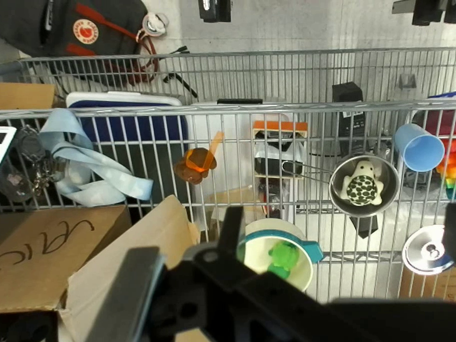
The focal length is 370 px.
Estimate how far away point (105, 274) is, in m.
0.440
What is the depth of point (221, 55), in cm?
114.2
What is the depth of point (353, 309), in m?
0.093
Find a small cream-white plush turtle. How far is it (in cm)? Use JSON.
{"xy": [362, 189], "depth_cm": 54.7}
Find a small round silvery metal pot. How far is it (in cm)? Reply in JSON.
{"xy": [389, 187], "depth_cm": 55.4}
